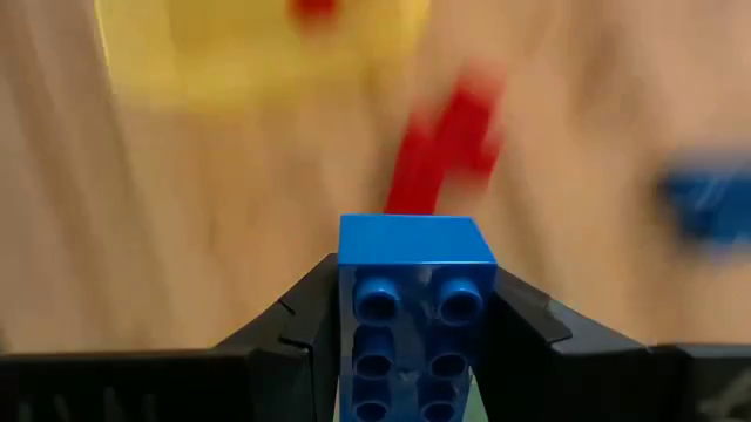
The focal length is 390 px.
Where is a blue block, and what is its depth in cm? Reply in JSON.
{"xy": [418, 267], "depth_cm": 7.5}
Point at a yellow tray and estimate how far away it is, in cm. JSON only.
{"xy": [202, 53], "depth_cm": 26.4}
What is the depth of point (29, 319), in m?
0.281
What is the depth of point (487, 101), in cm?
25.4
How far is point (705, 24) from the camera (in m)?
0.247
